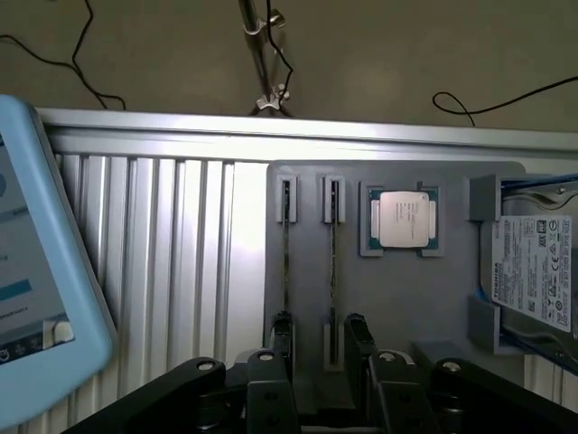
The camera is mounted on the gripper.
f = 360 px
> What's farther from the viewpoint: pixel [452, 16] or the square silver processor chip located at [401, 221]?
Farther: pixel [452, 16]
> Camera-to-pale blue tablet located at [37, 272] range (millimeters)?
Somewhere near 253 millimeters.
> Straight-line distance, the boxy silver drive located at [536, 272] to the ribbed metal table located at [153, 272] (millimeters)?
About 271 millimeters, straight-line.
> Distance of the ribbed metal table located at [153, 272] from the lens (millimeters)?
Maybe 291 millimeters.
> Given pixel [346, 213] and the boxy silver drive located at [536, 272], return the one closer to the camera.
The boxy silver drive located at [536, 272] is closer.
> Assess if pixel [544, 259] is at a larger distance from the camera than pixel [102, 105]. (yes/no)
No
